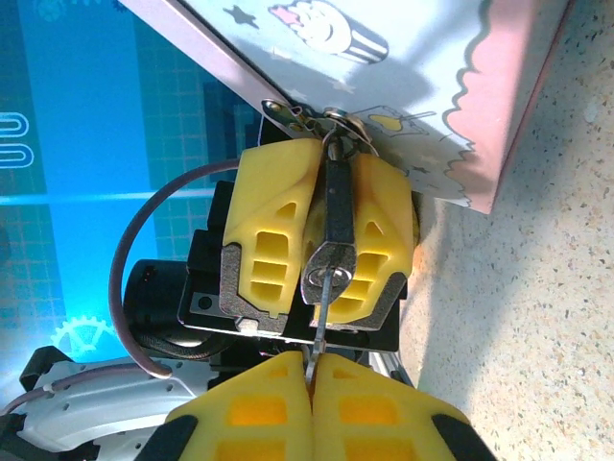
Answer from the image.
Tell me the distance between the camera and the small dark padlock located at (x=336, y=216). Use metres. I'd estimate 0.099 m.
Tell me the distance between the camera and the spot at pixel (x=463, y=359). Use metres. I'd estimate 0.303 m.
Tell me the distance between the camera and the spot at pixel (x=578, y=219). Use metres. I'd estimate 0.174 m.
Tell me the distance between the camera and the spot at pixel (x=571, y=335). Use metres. I'd estimate 0.180 m.
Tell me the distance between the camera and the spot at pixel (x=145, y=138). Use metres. I'd estimate 0.670 m.
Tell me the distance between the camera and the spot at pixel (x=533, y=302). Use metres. I'd estimate 0.209 m.
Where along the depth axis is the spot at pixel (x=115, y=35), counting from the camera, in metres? Looks like 0.641 m.
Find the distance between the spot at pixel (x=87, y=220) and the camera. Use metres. That's 0.692 m.
